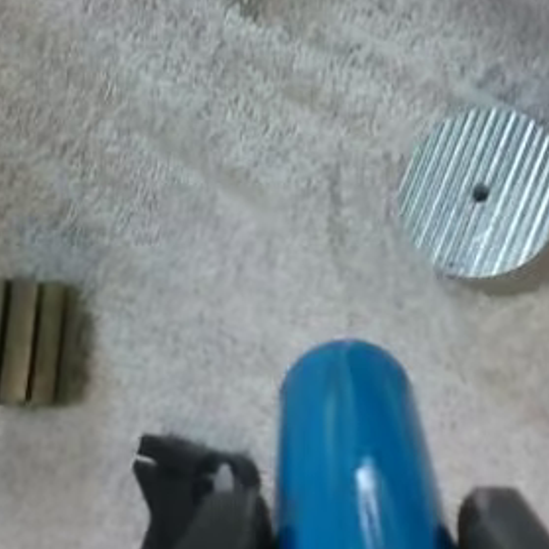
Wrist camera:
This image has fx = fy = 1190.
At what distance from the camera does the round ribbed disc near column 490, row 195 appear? 34 cm from the camera.
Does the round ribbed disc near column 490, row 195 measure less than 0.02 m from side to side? no
